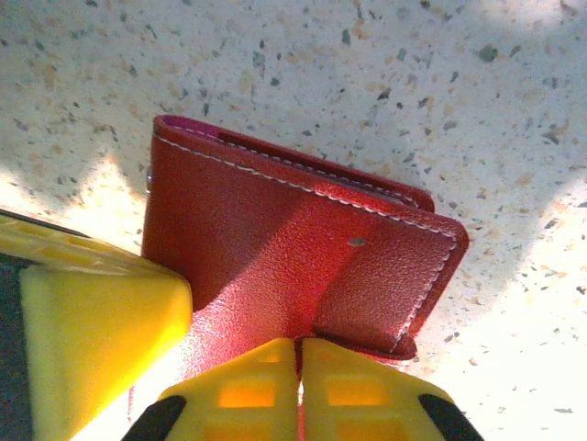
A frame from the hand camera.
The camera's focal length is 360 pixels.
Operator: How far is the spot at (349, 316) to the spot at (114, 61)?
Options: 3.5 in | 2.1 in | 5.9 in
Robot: 3.5 in
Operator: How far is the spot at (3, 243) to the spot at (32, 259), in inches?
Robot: 0.4 in.
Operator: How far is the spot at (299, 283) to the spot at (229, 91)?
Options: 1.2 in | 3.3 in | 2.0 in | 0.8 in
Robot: 2.0 in
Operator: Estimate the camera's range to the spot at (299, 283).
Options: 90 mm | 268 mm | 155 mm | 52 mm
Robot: 90 mm
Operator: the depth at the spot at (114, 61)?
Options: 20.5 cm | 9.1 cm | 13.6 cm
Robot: 9.1 cm
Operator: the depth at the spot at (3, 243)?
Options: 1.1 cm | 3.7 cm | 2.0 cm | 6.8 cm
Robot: 6.8 cm
